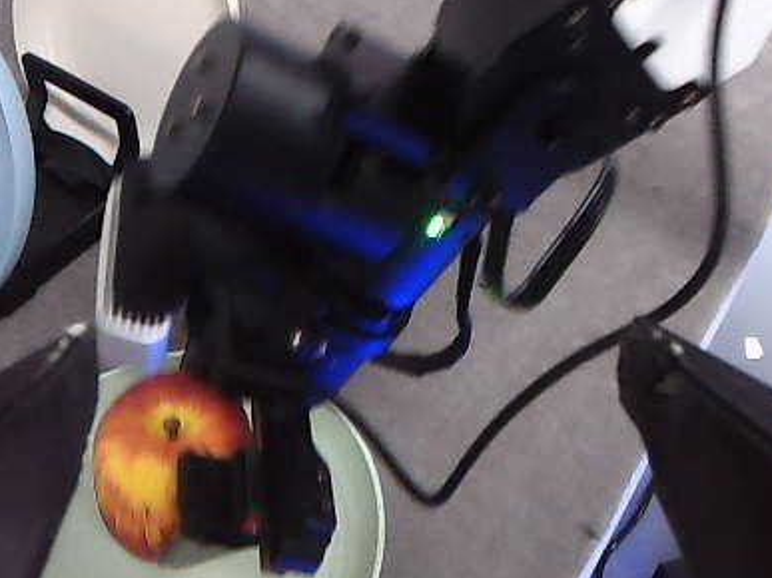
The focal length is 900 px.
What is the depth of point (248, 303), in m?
0.30
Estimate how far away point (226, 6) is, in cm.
58.3
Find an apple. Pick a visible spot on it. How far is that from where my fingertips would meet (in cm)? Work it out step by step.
Where the fingertips would meet: pixel (371, 385), depth ≈ 12.3 cm
Apple: pixel (170, 415), depth ≈ 31.6 cm
Forward = object depth - fingertip depth = 31.6 - 12.3 = 19.3 cm
Right of the fingertips ≈ -6.8 cm
Down from the fingertips ≈ 5.6 cm
Straight-line distance = √(forward² + right² + down²) = √(19.3² + (-6.8)² + 5.6²) = 21.2 cm
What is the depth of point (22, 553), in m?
0.11
